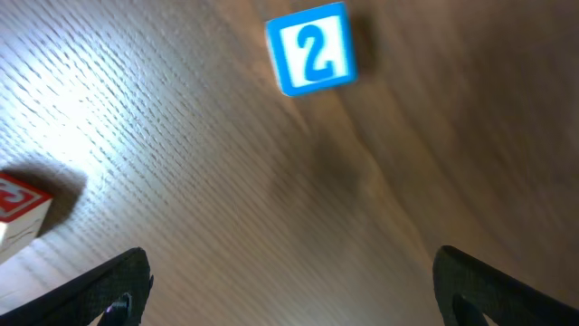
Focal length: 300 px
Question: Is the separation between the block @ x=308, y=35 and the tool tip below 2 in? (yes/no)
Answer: No

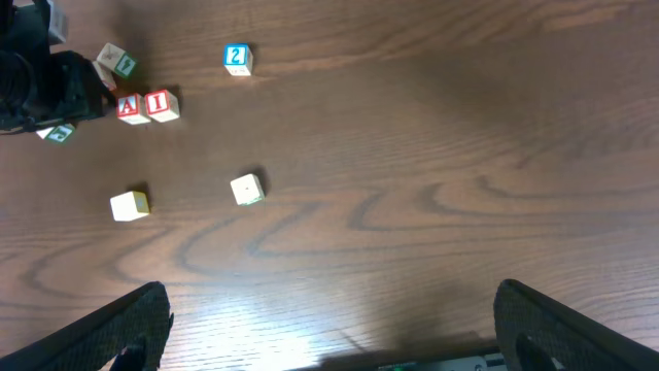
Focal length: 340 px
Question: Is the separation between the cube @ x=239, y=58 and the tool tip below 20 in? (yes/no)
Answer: Yes

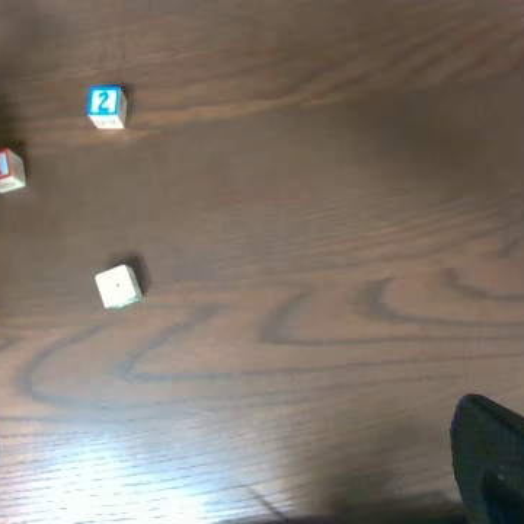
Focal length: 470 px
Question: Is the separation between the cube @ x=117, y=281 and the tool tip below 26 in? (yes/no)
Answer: Yes

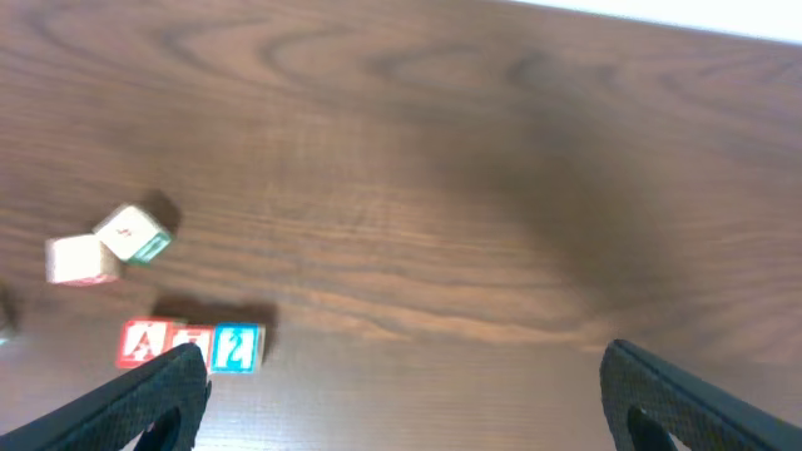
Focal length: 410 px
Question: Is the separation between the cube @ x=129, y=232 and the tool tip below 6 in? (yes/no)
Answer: No

